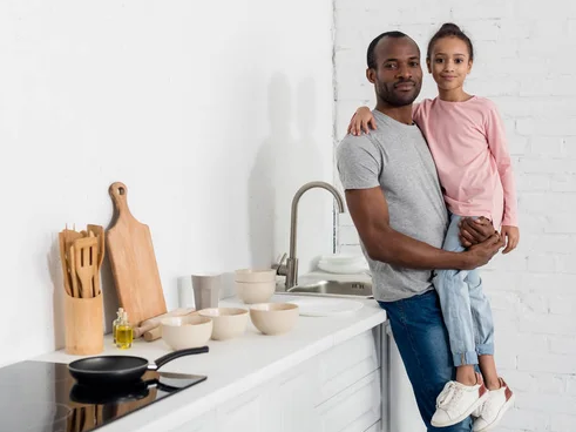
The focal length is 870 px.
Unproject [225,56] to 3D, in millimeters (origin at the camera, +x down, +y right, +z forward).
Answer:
(-532, -208, 2911)

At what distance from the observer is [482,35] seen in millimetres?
3543

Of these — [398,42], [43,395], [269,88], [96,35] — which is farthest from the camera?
[269,88]

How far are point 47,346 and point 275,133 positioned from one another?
1.45 meters

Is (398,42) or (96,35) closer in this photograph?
(96,35)

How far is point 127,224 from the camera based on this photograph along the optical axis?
7.69 ft

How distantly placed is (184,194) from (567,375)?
1.81m

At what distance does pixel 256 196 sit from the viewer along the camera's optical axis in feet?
10.4

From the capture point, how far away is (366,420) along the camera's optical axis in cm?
283

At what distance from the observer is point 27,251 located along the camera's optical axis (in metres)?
2.04

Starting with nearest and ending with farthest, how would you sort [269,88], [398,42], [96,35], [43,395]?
1. [43,395]
2. [96,35]
3. [398,42]
4. [269,88]

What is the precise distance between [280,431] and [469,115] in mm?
1162

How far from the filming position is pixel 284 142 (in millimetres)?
3385

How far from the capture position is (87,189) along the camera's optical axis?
2249 millimetres

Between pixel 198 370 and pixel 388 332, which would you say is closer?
pixel 198 370

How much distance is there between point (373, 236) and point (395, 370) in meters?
0.67

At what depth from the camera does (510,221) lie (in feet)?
9.01

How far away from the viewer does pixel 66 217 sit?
2.18 metres

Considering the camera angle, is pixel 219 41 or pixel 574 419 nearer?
pixel 219 41

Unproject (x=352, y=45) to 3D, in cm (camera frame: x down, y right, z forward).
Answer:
(-75, 28, 379)

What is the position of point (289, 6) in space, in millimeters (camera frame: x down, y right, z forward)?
(-820, 5, 3399)

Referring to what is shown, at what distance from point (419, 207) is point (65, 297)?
42.9 inches

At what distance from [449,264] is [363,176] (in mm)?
363
